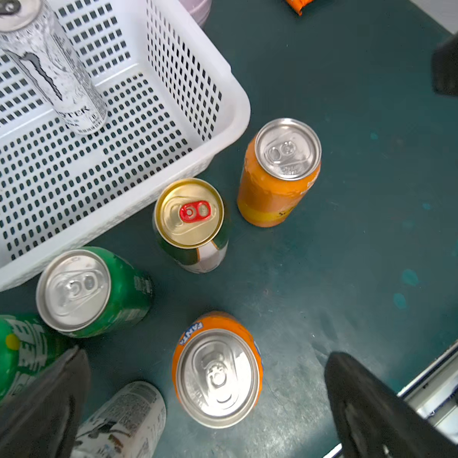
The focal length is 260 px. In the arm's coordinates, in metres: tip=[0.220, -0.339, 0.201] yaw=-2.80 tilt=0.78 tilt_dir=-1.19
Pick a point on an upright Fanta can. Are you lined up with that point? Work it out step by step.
Upright Fanta can: at (216, 377)
Spot straight below the gripper: (211, 342)
Gap right in the picture ~ 0.004 m
Gap up in the picture ~ -0.018 m
Picture right, in the arm's axes = (cos(yaw), sin(yaw)) = (cos(-2.80), sin(-2.80)) = (-0.942, -0.335)
Picture up, in the arm's axes = (-sin(yaw), cos(yaw)) = (0.335, -0.942)
Move = gap right * picture right + gap up * picture up = 0.004 * (-0.942, -0.335) + (-0.018) * (0.335, -0.942) = (-0.010, 0.016) m
Target = tip + move = (0.220, -0.339) + (-0.010, 0.016) = (0.210, -0.323) m
Length of the move = sqrt((-0.010)**2 + 0.016**2) = 0.019 m
Lined up (within 0.02 m)? 0.019 < 0.02, so yes
